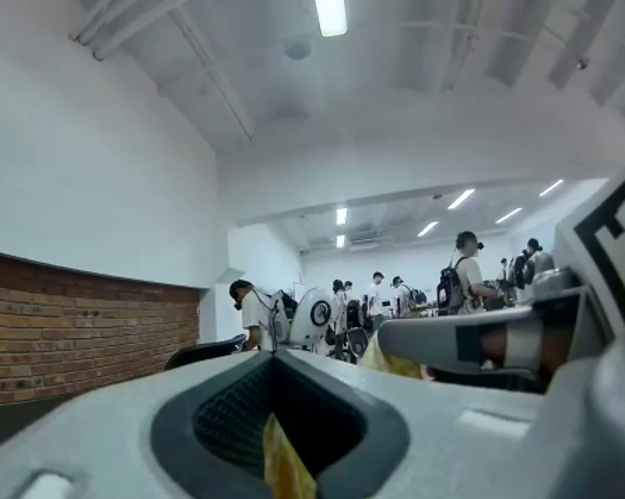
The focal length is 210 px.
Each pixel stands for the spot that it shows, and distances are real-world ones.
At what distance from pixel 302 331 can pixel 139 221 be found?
1.35 m

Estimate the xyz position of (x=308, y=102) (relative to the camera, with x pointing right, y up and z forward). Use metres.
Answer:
(0.005, 1.648, 2.116)

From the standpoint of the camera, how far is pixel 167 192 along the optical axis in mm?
1403

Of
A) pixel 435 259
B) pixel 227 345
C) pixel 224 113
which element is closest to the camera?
pixel 227 345

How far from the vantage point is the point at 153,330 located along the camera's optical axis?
1241mm

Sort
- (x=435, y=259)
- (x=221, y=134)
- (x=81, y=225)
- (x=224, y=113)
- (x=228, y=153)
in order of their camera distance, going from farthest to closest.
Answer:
(x=435, y=259), (x=228, y=153), (x=221, y=134), (x=224, y=113), (x=81, y=225)

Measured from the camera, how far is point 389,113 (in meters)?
2.18

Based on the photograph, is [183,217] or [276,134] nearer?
[183,217]

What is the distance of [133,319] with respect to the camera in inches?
42.67

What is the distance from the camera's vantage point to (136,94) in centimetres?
103.0

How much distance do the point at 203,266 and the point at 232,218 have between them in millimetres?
621

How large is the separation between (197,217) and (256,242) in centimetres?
164.5

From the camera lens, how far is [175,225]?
1.48m

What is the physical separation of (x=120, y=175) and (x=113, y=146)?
20.4cm

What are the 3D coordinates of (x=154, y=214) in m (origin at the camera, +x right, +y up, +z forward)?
(-1.129, 0.261, 1.253)

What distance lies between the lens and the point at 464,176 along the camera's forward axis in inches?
77.46

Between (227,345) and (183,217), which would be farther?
(183,217)

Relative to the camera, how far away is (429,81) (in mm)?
2003

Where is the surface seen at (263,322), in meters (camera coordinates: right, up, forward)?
(-0.362, -0.560, 1.532)

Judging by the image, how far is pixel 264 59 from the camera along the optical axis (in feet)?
4.96

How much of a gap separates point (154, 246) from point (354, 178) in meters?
1.90

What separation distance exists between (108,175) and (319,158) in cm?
189.7

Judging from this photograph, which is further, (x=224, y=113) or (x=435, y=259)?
(x=435, y=259)
